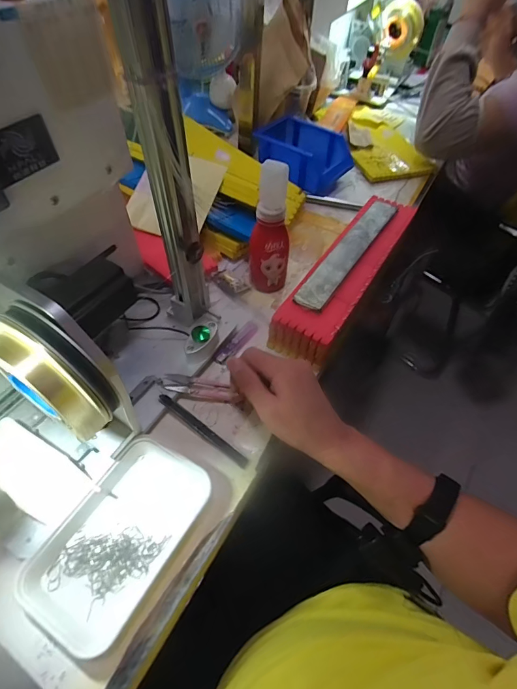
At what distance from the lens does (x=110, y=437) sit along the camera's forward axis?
15.41 inches

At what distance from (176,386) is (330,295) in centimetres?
23.0

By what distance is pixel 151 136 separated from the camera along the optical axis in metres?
0.32

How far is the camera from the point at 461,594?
14.43 inches

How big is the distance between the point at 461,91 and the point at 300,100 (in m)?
0.34

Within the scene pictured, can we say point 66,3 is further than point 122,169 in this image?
No

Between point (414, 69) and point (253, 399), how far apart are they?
1.23m

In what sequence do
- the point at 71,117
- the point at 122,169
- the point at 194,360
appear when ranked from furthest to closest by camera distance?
the point at 194,360 > the point at 122,169 > the point at 71,117

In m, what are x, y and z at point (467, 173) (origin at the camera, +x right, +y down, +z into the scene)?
(0.496, -0.406, 0.884)

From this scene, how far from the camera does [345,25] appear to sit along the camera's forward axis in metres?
1.03

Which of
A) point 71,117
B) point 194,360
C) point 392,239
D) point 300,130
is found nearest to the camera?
point 71,117

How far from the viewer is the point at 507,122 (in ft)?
2.37

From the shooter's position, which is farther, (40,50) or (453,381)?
(453,381)

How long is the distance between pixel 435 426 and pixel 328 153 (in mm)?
1056

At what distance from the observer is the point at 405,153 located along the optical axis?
0.82 metres

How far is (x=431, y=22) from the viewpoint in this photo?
3.750 ft

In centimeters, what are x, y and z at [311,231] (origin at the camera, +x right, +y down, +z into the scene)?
(9.6, -20.4, 67.5)

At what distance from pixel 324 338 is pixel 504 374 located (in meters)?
1.18

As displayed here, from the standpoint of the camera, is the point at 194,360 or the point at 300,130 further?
the point at 300,130

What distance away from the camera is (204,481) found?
38.4cm

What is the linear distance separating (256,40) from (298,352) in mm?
583

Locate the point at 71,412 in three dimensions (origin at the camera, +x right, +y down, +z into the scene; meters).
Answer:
(-0.142, 0.052, 0.284)

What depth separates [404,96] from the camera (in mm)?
1055
